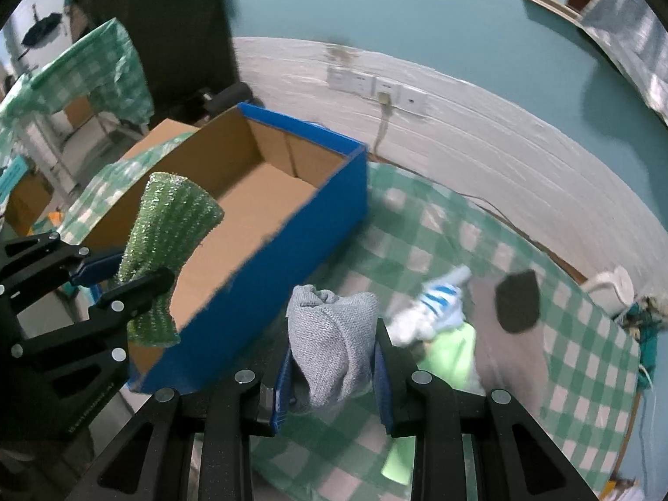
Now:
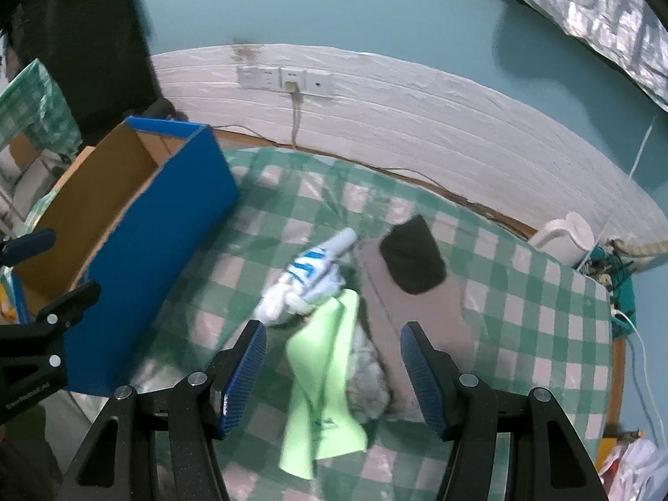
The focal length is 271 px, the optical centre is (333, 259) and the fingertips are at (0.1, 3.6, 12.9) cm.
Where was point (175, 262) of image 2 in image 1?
[301, 272]
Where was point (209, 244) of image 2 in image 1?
[337, 258]
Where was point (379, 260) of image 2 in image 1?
[490, 301]
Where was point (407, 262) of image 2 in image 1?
[512, 306]
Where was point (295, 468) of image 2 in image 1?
[397, 474]
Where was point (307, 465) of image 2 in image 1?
[408, 472]
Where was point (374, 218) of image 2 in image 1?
[482, 258]
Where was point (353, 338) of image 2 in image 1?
[469, 367]
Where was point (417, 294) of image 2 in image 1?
[513, 334]
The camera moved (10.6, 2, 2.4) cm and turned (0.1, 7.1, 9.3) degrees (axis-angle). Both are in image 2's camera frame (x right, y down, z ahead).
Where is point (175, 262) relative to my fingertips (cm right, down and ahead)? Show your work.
In image 1: (301, 272)
Lens distortion: too large to triangulate
Depth ≈ 25.7 cm
Right of the camera ≈ -17.1 cm
Down from the camera ≈ 0.3 cm
From the fingertips = (right, down, depth) - fingertips = (-17.1, 0.3, 25.7) - (0.1, 3.6, 12.9) = (-17.2, -3.3, 12.8) cm
Between the fingers? no
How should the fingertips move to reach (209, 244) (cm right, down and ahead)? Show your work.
In image 1: (337, 258)
Lens distortion: too large to triangulate
Depth ≈ 28.6 cm
Right of the camera ≈ -14.1 cm
Down from the camera ≈ -1.7 cm
From the fingertips = (right, down, depth) - fingertips = (-14.1, -1.7, 28.6) - (0.1, 3.6, 12.9) = (-14.2, -5.3, 15.7) cm
Between the fingers? no
